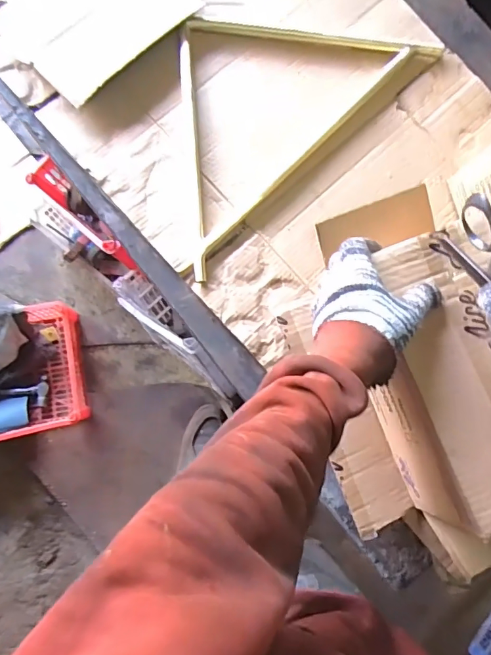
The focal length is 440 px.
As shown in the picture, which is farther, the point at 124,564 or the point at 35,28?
the point at 35,28

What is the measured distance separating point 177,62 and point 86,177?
0.197m

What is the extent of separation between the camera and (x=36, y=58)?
0.564 metres

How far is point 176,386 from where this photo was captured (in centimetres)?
121.6

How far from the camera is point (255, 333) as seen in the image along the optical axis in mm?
576

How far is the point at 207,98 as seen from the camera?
1.952 ft

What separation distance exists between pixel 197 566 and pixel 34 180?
0.867 m

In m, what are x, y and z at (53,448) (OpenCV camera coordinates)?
(-0.508, 0.321, 1.169)

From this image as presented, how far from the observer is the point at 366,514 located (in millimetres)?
527

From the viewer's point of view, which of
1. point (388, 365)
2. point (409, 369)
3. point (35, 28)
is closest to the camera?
point (388, 365)

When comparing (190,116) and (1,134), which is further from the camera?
(1,134)

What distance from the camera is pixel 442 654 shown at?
128.4 centimetres

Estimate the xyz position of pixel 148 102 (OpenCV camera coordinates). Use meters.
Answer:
(-0.129, -0.300, 0.590)

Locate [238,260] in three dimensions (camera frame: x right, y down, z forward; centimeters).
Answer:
(-0.9, -8.9, 58.3)

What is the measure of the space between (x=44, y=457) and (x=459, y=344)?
107.5 centimetres

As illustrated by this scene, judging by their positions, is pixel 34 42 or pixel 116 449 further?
pixel 116 449

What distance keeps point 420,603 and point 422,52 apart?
1.444 metres

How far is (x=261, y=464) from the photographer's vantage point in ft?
0.994

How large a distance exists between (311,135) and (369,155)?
0.085m

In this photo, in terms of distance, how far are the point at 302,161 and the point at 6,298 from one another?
3.179ft

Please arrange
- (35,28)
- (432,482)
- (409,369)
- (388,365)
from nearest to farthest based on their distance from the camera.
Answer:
1. (388,365)
2. (409,369)
3. (432,482)
4. (35,28)

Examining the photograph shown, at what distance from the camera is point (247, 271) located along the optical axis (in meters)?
0.582

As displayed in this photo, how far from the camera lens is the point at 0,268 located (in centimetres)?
119.8
